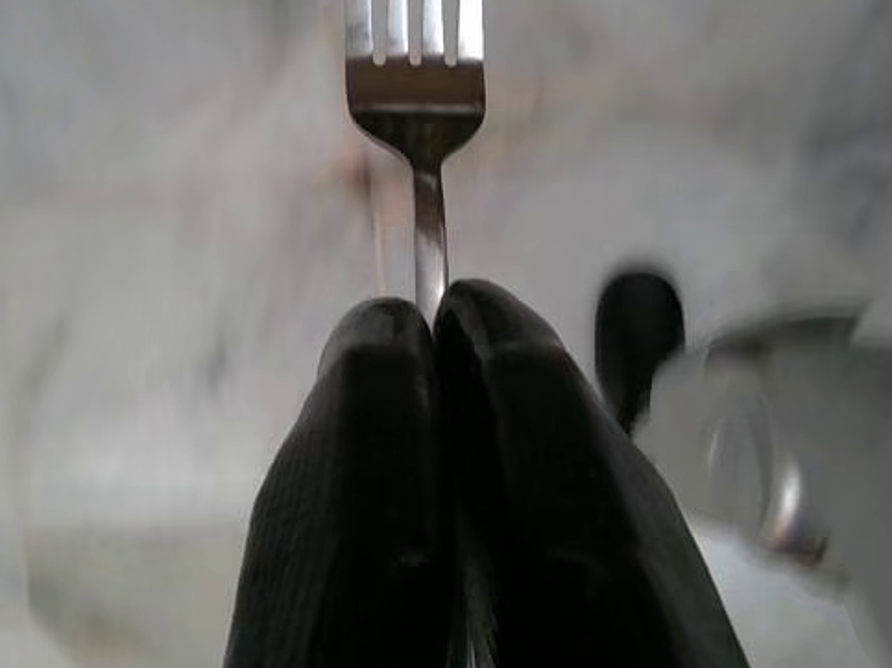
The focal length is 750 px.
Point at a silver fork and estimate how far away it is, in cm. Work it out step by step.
Position in the image: (421, 109)
Edge pixels: (346, 86), (484, 86)
Size in pixels = 484 - 346 = 138 px
Real size: about 2.4 cm
Depth = focal length * real size / size in pixels = 750 * 2.4 / 138 = 13.0 cm
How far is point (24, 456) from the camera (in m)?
0.726
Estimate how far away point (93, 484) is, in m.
0.711
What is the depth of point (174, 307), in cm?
68.7
